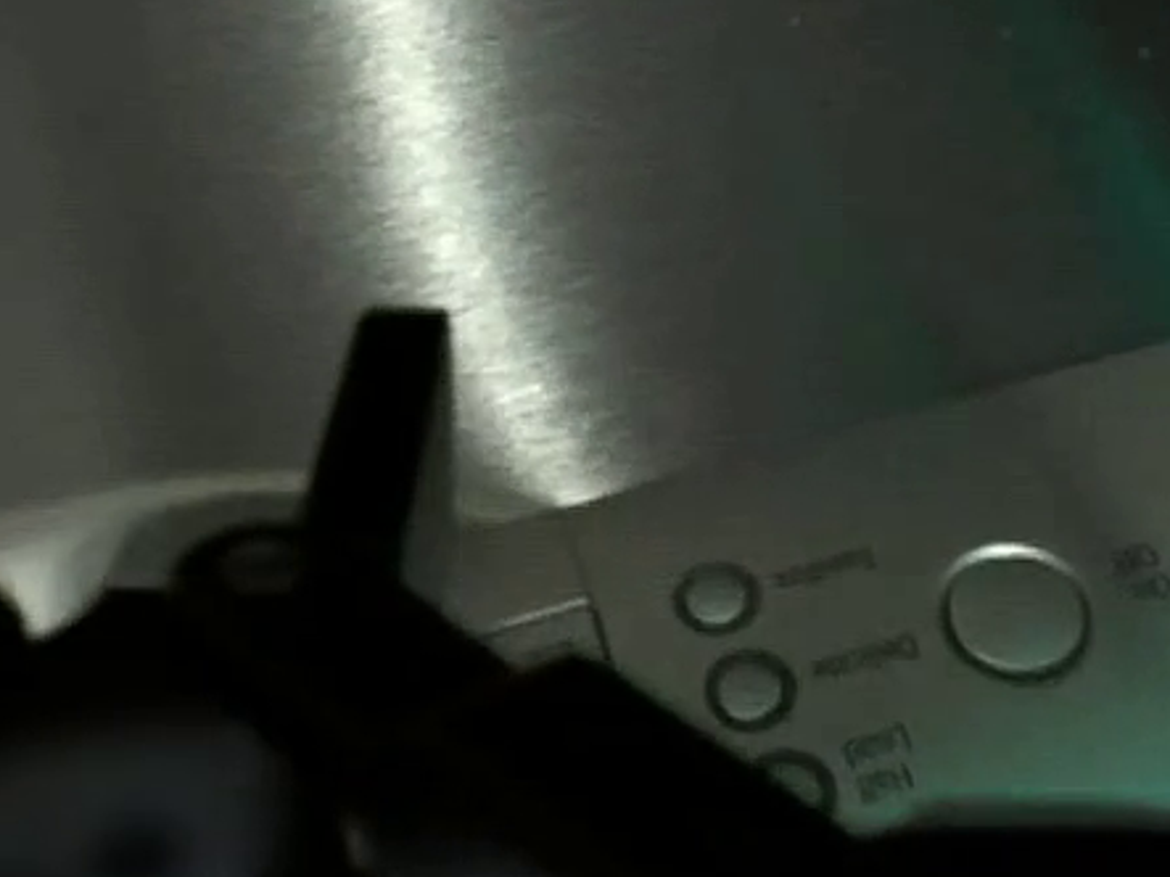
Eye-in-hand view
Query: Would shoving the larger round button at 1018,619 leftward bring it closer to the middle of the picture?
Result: Yes.
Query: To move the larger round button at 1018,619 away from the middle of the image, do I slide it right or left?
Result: Right.
